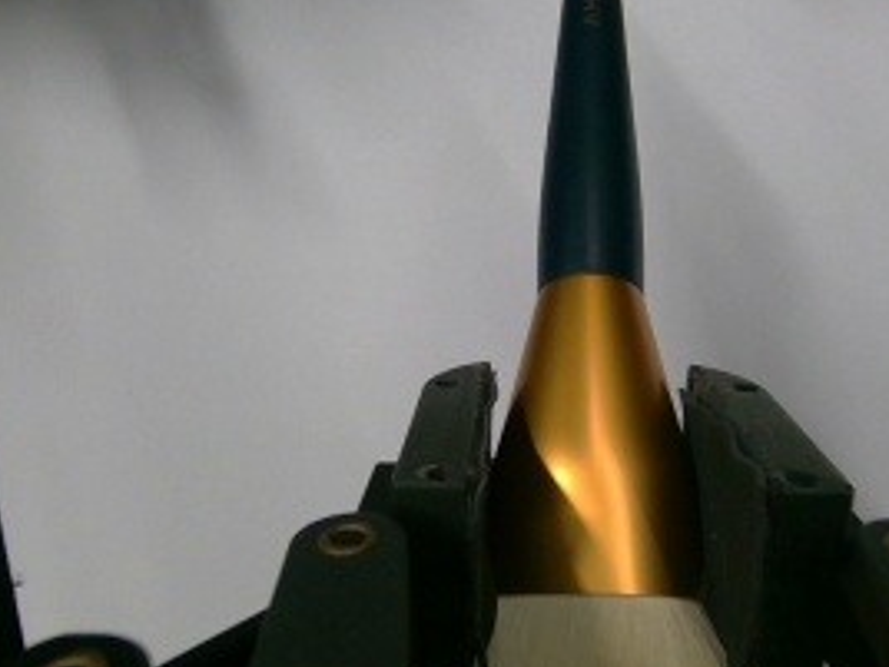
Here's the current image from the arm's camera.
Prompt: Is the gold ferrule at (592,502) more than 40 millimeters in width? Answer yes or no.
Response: No.

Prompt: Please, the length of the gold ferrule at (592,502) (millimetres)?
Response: I'd guess 38 millimeters.

